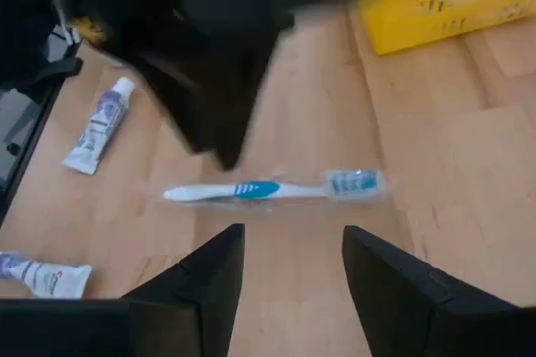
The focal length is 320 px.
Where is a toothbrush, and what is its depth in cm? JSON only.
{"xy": [357, 184], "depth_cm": 19.9}
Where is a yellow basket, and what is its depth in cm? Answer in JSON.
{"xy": [406, 23], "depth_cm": 23.8}
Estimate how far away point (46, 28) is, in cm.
45.2
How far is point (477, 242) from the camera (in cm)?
18.0
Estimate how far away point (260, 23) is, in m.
0.079
